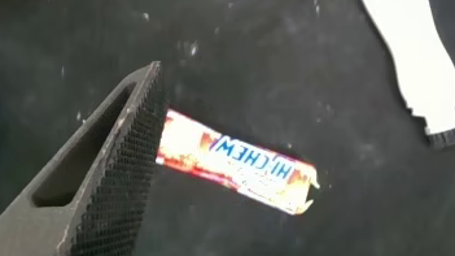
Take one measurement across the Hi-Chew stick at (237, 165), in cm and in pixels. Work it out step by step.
Real span: about 2.7 cm
Opposite edges: (229, 187), (246, 143)
Apparent span = sqrt((246 - 229)^2 + (187 - 143)^2) = 47 px
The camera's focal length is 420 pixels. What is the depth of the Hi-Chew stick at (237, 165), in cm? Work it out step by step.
Depth = focal length * real span / apparent span = 420 * 2.7 / 47 = 24.1 cm
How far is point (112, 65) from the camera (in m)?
0.248
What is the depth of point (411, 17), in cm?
31.1
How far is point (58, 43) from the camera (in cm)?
24.1
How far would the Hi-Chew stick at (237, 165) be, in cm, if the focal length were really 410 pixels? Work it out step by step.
Depth = focal length * real span / apparent span = 410 * 2.7 / 47 = 23.6 cm
